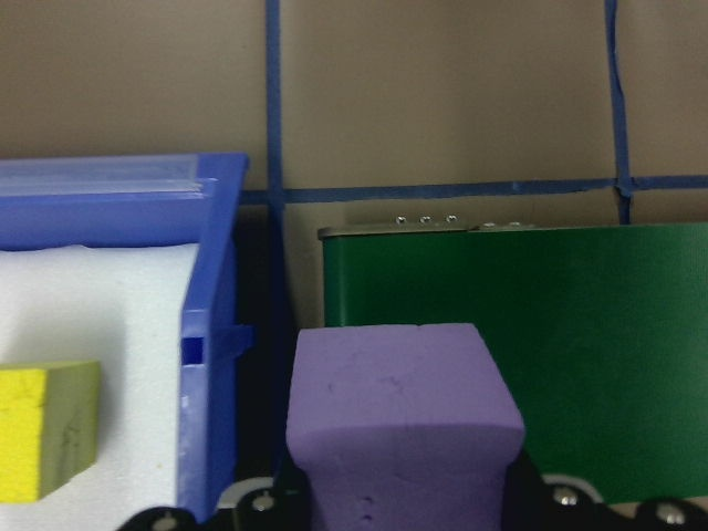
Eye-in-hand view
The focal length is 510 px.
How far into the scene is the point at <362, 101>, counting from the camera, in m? Approximately 0.351 meters.
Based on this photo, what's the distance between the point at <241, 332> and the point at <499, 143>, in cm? My estimate is 21.3 centimeters.
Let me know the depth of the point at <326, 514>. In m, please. 0.127 meters or so.
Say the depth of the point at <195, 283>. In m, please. The point at <195, 283> sits about 0.227 meters away.
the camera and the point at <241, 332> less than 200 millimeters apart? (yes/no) No
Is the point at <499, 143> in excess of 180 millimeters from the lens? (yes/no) Yes
